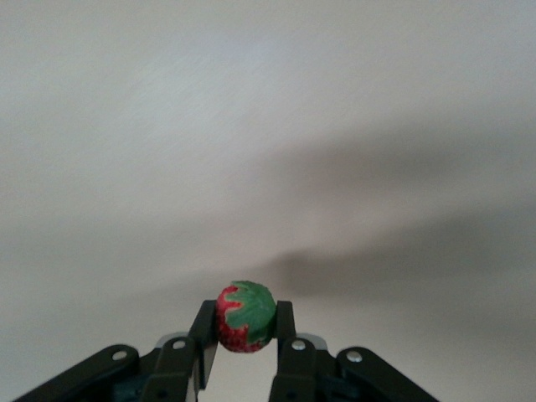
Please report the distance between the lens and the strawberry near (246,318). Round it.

13 centimetres.

